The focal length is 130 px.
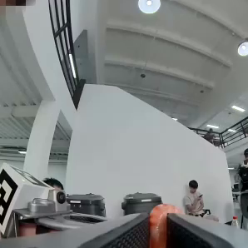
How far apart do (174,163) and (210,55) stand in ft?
14.893

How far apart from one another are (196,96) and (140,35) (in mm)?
3888

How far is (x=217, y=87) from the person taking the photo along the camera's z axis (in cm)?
500.7

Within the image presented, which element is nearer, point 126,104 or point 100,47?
point 126,104

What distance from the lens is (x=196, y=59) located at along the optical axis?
14.413ft

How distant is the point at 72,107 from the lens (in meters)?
2.447

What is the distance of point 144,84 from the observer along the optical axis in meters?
5.629

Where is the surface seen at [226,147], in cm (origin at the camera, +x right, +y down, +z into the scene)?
(412.1, 80.8, 397.6)

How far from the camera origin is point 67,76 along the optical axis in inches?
97.90

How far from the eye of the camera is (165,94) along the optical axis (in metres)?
5.796

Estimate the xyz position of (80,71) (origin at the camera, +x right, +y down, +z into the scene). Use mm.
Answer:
(-1861, -2201, 5346)

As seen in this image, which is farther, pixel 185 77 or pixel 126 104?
pixel 185 77

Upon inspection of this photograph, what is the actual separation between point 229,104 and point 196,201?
4.958 meters

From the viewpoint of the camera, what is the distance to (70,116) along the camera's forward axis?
2341 millimetres

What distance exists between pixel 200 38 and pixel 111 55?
333.6 cm

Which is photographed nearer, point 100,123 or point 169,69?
point 100,123

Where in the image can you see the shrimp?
[157,237]

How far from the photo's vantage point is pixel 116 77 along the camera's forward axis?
17.999 feet
